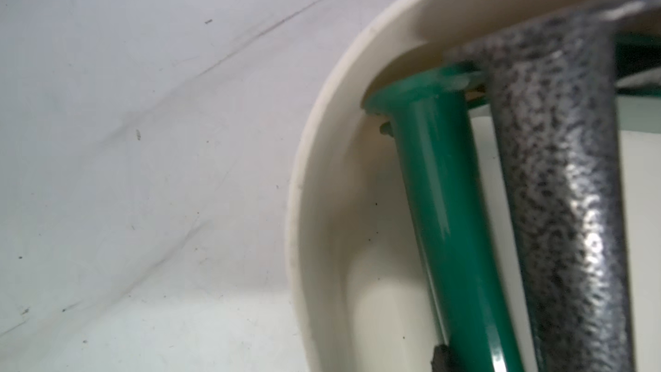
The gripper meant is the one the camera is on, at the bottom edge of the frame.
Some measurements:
The speckled grey metal hoe at (545, 61) is how far from the camera? No need to be exact.
6 cm

Can you see if the speckled grey metal hoe at (545, 61) is left of the fingertips? Reply YES or NO.
NO

